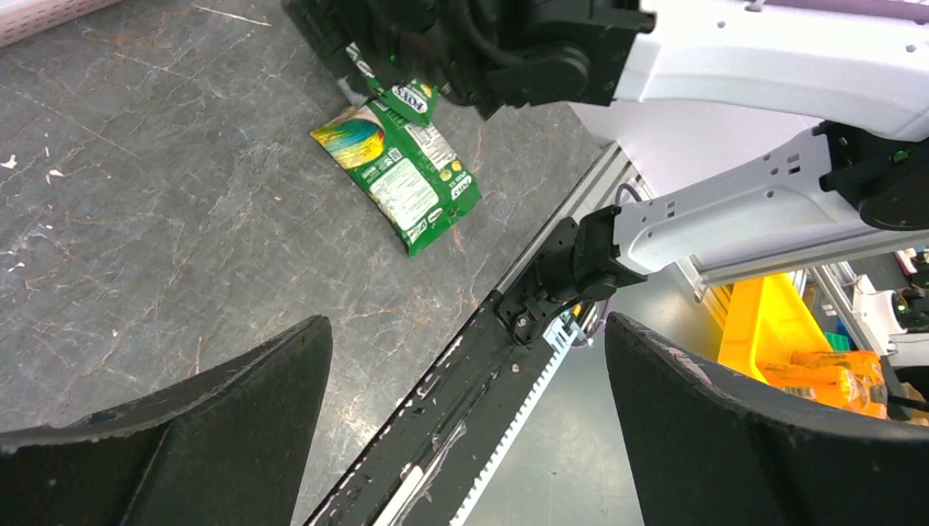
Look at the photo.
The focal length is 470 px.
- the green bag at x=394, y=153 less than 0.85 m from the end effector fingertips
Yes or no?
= Yes
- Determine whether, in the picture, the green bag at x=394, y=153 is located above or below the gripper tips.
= Above
